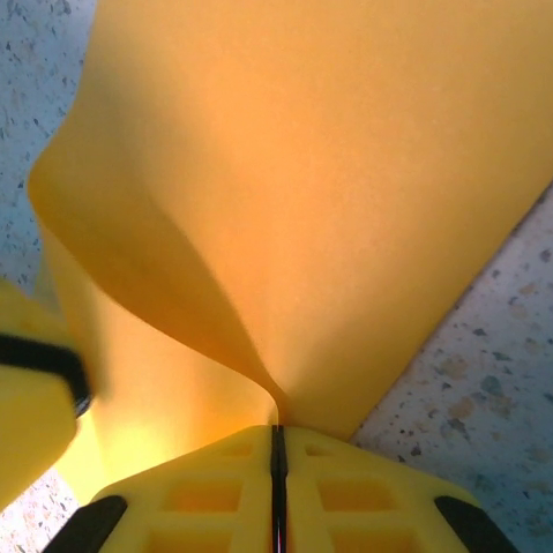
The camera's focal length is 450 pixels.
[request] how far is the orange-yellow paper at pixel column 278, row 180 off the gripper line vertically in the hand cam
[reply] 5.2 centimeters up
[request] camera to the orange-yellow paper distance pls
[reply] 8.1 centimeters
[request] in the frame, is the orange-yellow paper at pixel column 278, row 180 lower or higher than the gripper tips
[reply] higher
